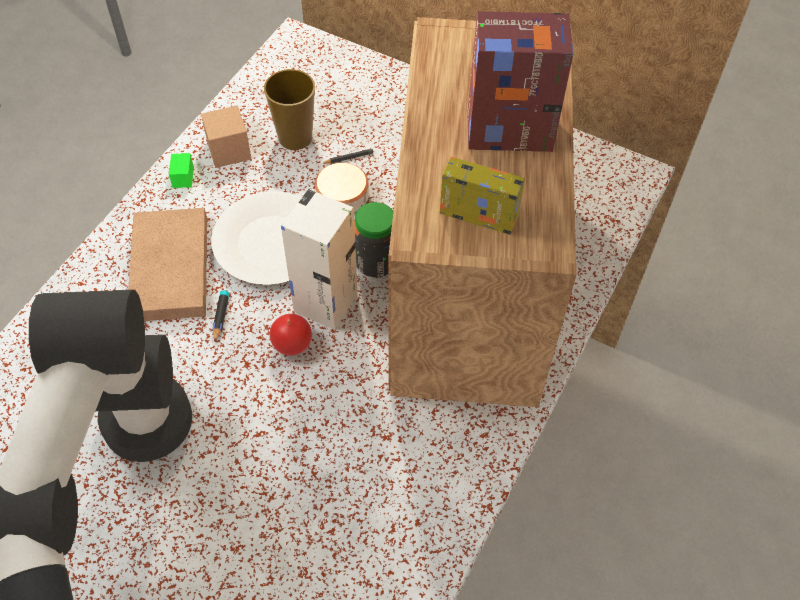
Prompt: In three-dimensional space, how far apart are the box at [226, 136] and the block at [181, 170]? In feet, please. Use a full sentence.
Response: The direct distance between the box at [226, 136] and the block at [181, 170] works out to 0.3 feet.

Prompt: Looking at this photo, what's the depth of the spot at pixel [453, 45]? In feet, please. Use a full sentence.
Response: The spot at pixel [453, 45] lies at roughly 4.2 feet from the camera.

Prompt: Guess how far the block at [181, 170] is from the lens. In feet, please. Use a full sentence.
Response: The distance from the camera to the block at [181, 170] is 5.0 feet.

Prompt: Depth to the plate at [254, 237], please. In feet, please. Use a full sentence.
Response: Measured from the camera, the plate at [254, 237] is 4.9 feet away.

Prompt: Less than 3 feet from the camera: is that where the box at [226, 136] is? Yes or no?
Response: no

Prompt: Measure the straight-line distance from the jar at [373, 238] to the plate at [254, 237]. In feet, please. Reply in plain English.
Response: Straight-line distance, the jar at [373, 238] to the plate at [254, 237]: 0.7 feet.

